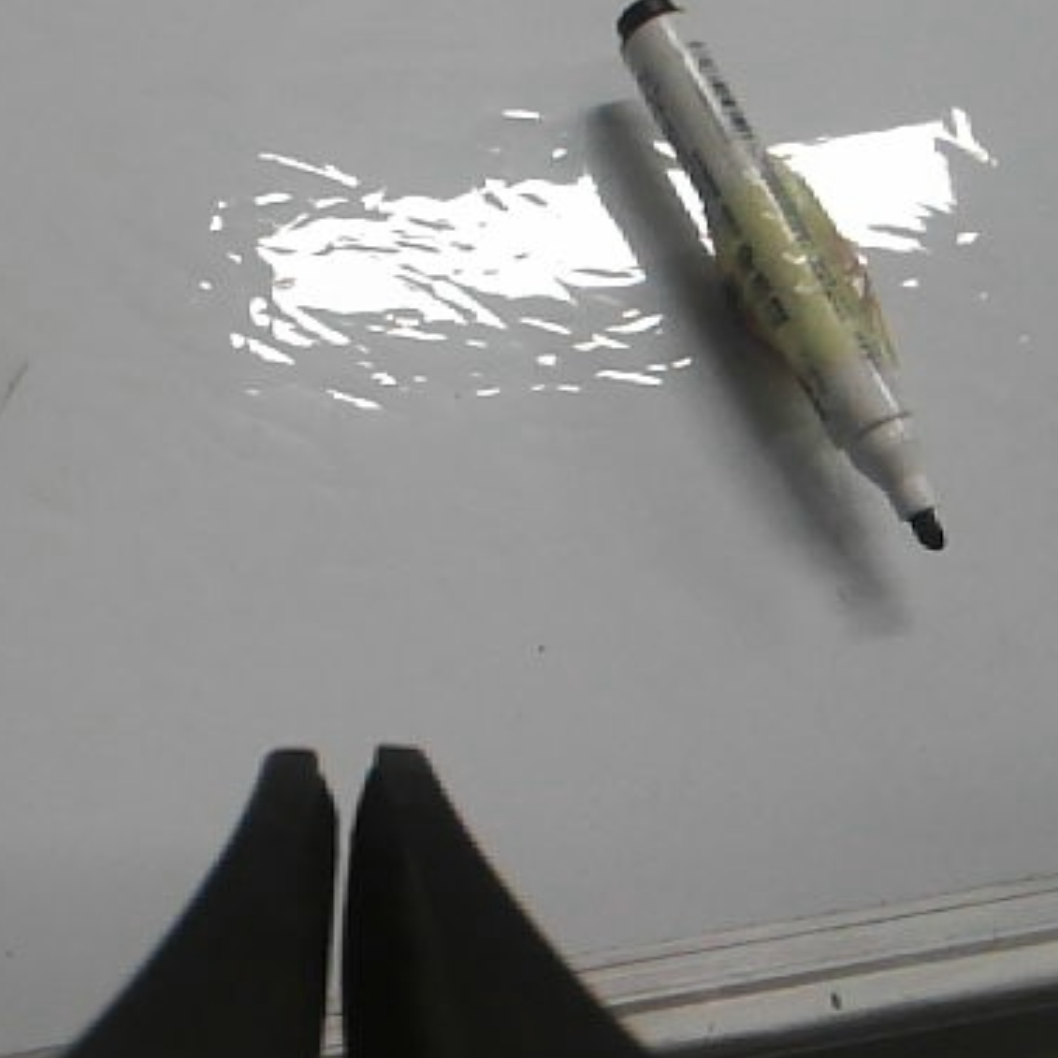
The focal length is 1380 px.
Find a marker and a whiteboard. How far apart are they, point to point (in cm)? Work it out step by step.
Marker: at (801, 287), depth ≈ 26.8 cm
Whiteboard: at (77, 329), depth ≈ 26.2 cm
Difference in the image plane ≈ 13.9 cm
Depth difference = 26.8 − 26.2 = 0.6 cm
Total distance = √(difference in the image plane² + depth difference²) = √(13.9² + 0.6²) = 13.9 cm
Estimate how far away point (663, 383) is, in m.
0.27
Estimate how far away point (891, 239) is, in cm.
28.4
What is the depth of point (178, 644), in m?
0.24
